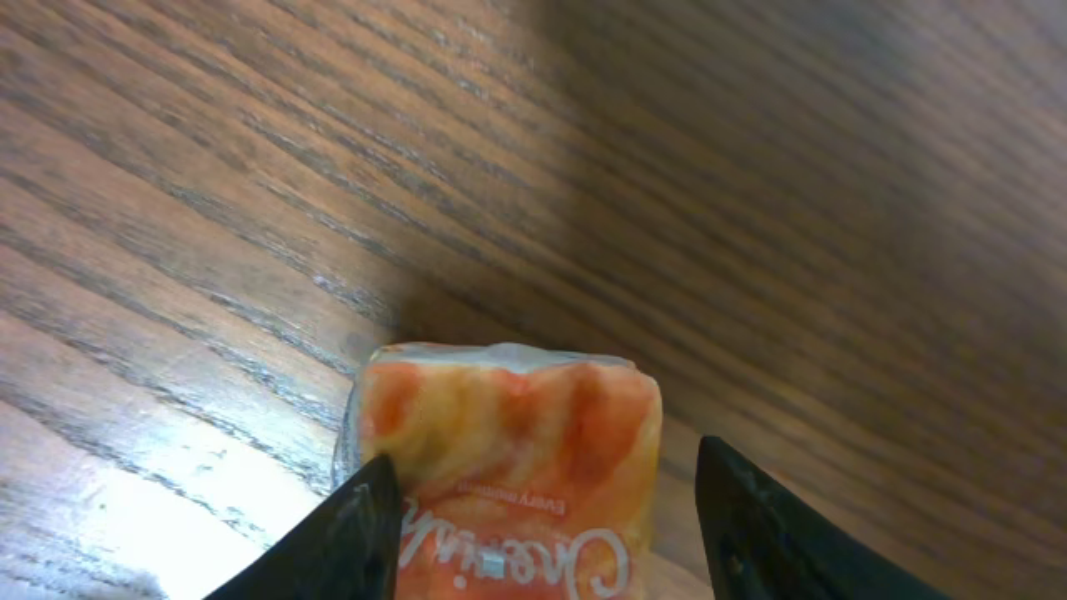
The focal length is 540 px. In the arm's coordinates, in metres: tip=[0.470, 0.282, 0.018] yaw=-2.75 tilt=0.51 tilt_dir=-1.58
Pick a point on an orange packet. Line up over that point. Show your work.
Orange packet: at (512, 425)
Going straight down, the gripper lands at: (527, 496)
Error right in the image ~ -0.004 m
Error up in the image ~ 0.014 m
Image right, in the arm's axes = (cos(yaw), sin(yaw)) = (cos(-2.75), sin(-2.75)) = (-0.924, -0.382)
Image up, in the arm's axes = (-sin(yaw), cos(yaw)) = (0.382, -0.924)
Move = error right * image right + error up * image up = -0.004 * (-0.924, -0.382) + 0.014 * (0.382, -0.924) = (0.009, -0.011) m
Goal = tip + move = (0.470, 0.282) + (0.009, -0.011) = (0.479, 0.271) m
Distance to move = sqrt(0.009**2 + (-0.011)**2) = 0.014 m
Lined up already (within 0.02 m)? 0.014 < 0.02, so yes
